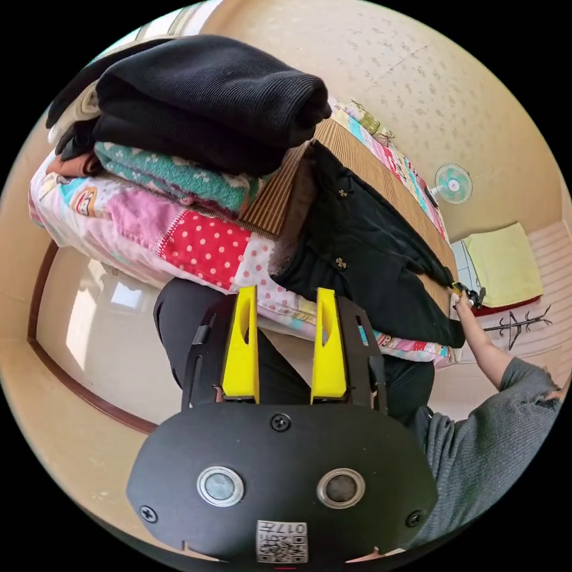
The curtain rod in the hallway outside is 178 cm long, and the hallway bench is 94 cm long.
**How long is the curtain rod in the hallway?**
178 cm

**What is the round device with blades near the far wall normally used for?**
Blowing air to cool people

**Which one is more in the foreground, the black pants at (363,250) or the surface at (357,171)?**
The black pants at (363,250).

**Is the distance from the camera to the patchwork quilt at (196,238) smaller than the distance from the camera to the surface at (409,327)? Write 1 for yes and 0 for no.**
1

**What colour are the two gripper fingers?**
Yellow

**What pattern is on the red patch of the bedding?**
The red patch is covered in white polka dots.

